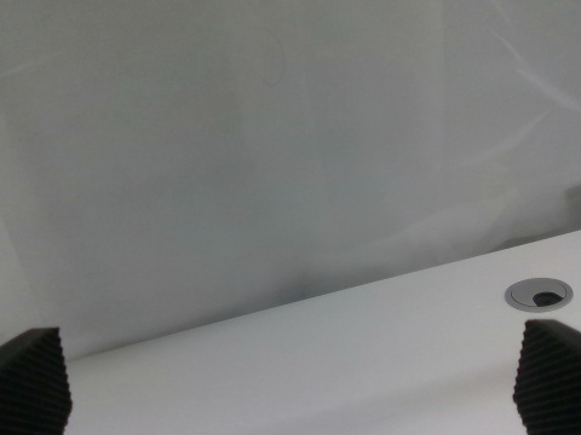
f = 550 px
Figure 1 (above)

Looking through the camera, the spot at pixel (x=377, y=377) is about 0.460 metres away.
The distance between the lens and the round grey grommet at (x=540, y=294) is 0.514 metres.
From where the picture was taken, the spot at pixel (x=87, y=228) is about 0.575 metres away.
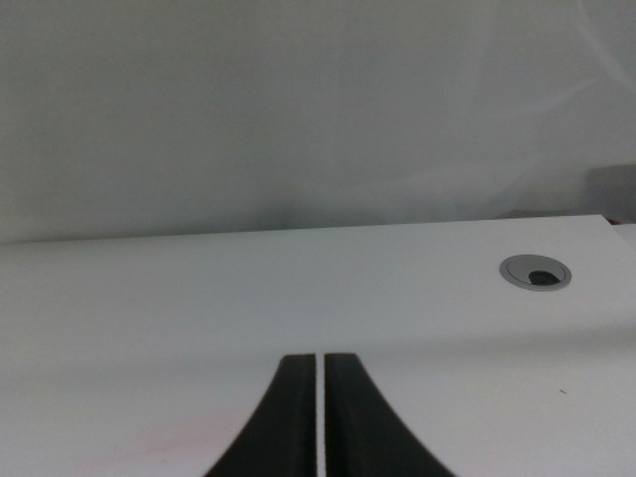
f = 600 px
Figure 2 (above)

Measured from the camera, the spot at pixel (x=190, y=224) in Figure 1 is 0.591 metres away.
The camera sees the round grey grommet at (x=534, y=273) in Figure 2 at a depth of 0.520 metres.
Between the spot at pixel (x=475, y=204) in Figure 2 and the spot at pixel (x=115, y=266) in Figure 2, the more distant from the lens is the spot at pixel (x=475, y=204) in Figure 2.
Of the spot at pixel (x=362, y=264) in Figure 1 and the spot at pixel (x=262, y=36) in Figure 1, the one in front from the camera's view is the spot at pixel (x=262, y=36) in Figure 1.
